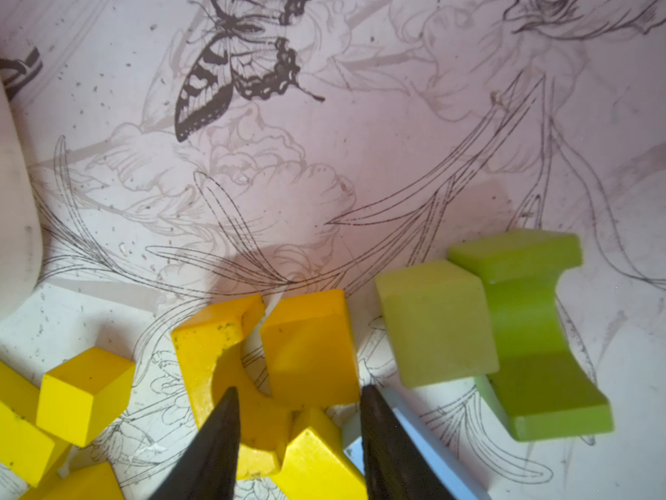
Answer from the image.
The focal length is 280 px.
In my own camera frame, to point at the pale blue block @ column 448, row 469 I have to go down.
I need to move sideways to line up with the yellow cube @ column 308, row 340, and the move is 2 millimeters to the right.
To grasp the small yellow block @ column 86, row 388, the jaws have to slide left.
To grasp the yellow arch block @ column 210, row 335, the jaws have to slide left.
